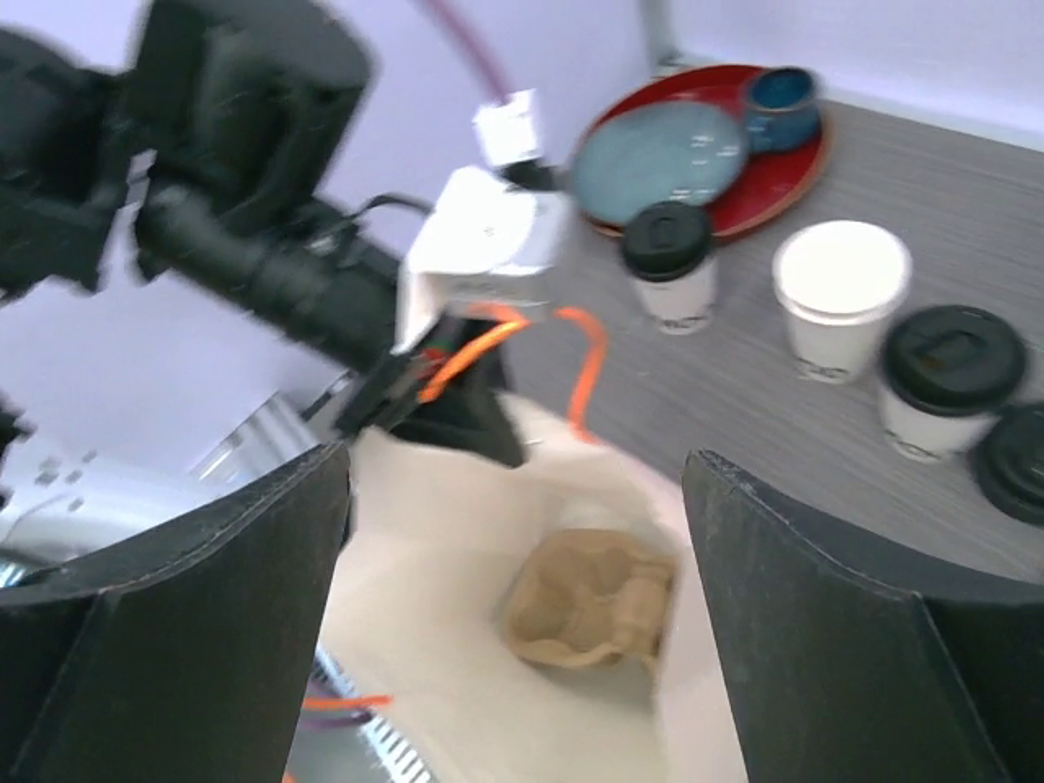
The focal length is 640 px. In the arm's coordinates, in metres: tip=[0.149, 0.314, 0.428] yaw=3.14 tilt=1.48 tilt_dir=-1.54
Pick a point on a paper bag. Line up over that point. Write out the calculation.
Paper bag: at (473, 653)
Spot straight below the gripper: (714, 712)
Error right in the picture: about -0.132 m
Error up in the picture: about 0.023 m
Picture right, in the arm's axes = (cos(yaw), sin(yaw)) = (cos(3.14), sin(3.14)) = (-1.000, 0.002)
Picture up, in the arm's axes = (-sin(yaw), cos(yaw)) = (-0.002, -1.000)
Move = error right * picture right + error up * picture up = -0.132 * (-1.000, 0.002) + 0.023 * (-0.002, -1.000) = (0.132, -0.023) m
New position = tip + move = (0.149, 0.314) + (0.132, -0.023) = (0.281, 0.291) m
Distance to move = sqrt(0.132^2 + (-0.023)^2) = 0.134 m
Lined up already (within 0.02 m)? 0.134 >= 0.02, so no
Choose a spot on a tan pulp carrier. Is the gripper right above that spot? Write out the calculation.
Tan pulp carrier: at (588, 604)
Spot straight below the gripper: (714, 712)
Error right in the picture: about -0.070 m
Error up in the picture: about 0.063 m
Picture right, in the arm's axes = (cos(yaw), sin(yaw)) = (cos(3.14), sin(3.14)) = (-1.000, 0.002)
Picture up, in the arm's axes = (-sin(yaw), cos(yaw)) = (-0.002, -1.000)
Move = error right * picture right + error up * picture up = -0.070 * (-1.000, 0.002) + 0.063 * (-0.002, -1.000) = (0.070, -0.063) m
New position = tip + move = (0.149, 0.314) + (0.070, -0.063) = (0.219, 0.251) m
Distance to move = sqrt(0.070^2 + (-0.063)^2) = 0.094 m
Lined up (within 0.02 m)? 0.094 >= 0.02, so no
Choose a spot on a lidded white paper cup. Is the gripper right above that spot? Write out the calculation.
Lidded white paper cup: at (946, 376)
Spot straight below the gripper: (714, 712)
Error right in the picture: about 0.192 m
Error up in the picture: about 0.175 m
Picture right, in the arm's axes = (cos(yaw), sin(yaw)) = (cos(3.14), sin(3.14)) = (-1.000, 0.002)
Picture up, in the arm's axes = (-sin(yaw), cos(yaw)) = (-0.002, -1.000)
Move = error right * picture right + error up * picture up = 0.192 * (-1.000, 0.002) + 0.175 * (-0.002, -1.000) = (-0.192, -0.175) m
New position = tip + move = (0.149, 0.314) + (-0.192, -0.175) = (-0.043, 0.139) m
Distance to move = sqrt((-0.192)^2 + (-0.175)^2) = 0.260 m
Lined up (within 0.02 m)? 0.260 >= 0.02, so no
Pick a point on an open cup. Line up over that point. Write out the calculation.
Open cup: at (840, 297)
Spot straight below the gripper: (714, 712)
Error right in the picture: about 0.147 m
Error up in the picture: about 0.255 m
Picture right, in the arm's axes = (cos(yaw), sin(yaw)) = (cos(3.14), sin(3.14)) = (-1.000, 0.002)
Picture up, in the arm's axes = (-sin(yaw), cos(yaw)) = (-0.002, -1.000)
Move = error right * picture right + error up * picture up = 0.147 * (-1.000, 0.002) + 0.255 * (-0.002, -1.000) = (-0.148, -0.255) m
New position = tip + move = (0.149, 0.314) + (-0.148, -0.255) = (0.001, 0.059) m
Distance to move = sqrt((-0.148)^2 + (-0.255)^2) = 0.295 m
Lined up already (within 0.02 m)? 0.295 >= 0.02, so no
